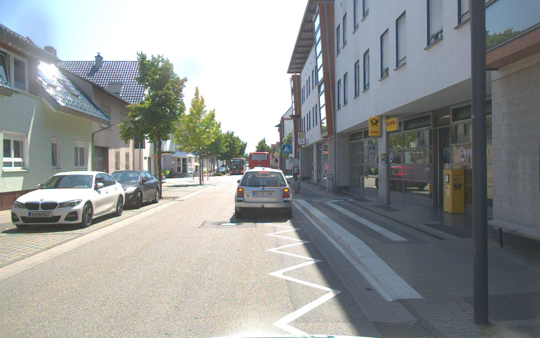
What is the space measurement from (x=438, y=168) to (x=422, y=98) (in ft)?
11.6

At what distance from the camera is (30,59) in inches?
752

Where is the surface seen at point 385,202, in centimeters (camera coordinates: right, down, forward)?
(400, 125, 1639)

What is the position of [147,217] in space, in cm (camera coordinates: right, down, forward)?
(-406, 157, 1451)

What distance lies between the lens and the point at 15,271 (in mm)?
7104

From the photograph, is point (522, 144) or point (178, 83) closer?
point (522, 144)

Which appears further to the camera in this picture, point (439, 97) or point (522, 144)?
point (439, 97)

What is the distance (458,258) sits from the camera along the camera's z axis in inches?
276

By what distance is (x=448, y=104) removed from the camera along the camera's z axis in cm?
1361

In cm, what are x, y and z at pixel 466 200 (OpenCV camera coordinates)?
(548, 95, 1296)

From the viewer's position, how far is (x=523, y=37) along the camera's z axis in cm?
668

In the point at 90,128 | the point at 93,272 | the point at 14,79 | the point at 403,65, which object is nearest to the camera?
the point at 93,272

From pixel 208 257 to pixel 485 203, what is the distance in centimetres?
477

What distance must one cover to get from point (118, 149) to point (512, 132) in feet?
93.3

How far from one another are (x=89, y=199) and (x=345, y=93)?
46.9 ft

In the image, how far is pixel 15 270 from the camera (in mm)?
7136

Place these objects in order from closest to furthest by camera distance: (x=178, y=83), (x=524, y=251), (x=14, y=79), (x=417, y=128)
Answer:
(x=524, y=251)
(x=417, y=128)
(x=14, y=79)
(x=178, y=83)

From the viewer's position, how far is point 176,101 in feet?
77.5

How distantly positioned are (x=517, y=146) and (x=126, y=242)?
7805 mm

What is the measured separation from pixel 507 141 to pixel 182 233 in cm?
706

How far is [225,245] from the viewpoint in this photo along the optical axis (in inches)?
350

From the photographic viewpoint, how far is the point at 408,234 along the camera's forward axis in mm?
9191
